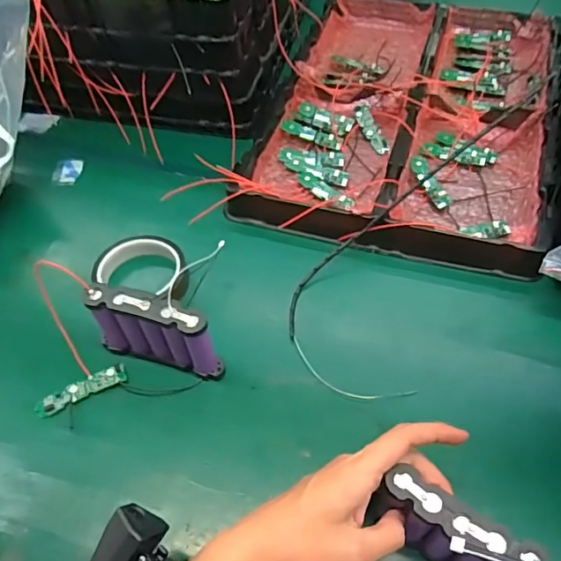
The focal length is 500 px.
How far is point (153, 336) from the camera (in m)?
0.421
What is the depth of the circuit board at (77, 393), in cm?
44.5
